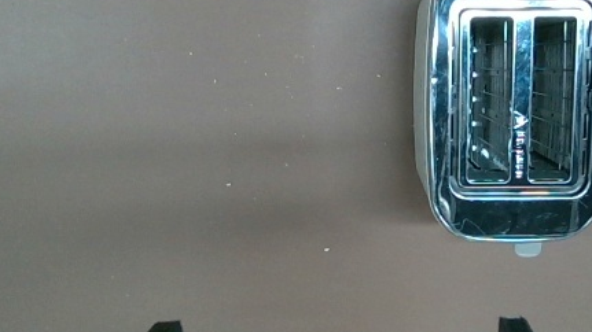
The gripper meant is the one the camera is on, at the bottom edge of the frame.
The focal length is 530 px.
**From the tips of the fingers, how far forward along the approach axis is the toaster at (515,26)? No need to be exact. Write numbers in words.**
Two hundred eighty-five millimetres.

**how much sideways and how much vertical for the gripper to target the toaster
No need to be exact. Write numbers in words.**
Right one hundred twenty-seven millimetres, then up one hundred sixteen millimetres.

